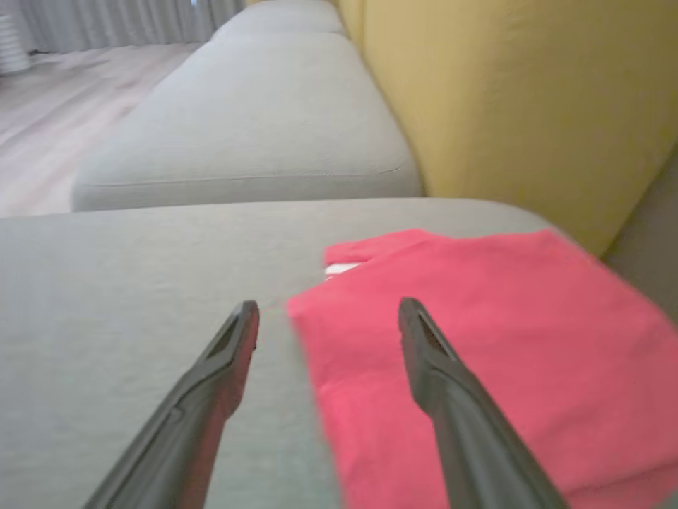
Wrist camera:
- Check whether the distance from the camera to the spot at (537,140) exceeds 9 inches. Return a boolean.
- True
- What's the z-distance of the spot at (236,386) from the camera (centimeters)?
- 8.3 centimeters
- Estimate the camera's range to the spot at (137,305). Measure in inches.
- 9.8 inches
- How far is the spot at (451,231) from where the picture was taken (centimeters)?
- 35.2 centimeters
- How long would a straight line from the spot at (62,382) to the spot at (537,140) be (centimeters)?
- 54.0 centimeters
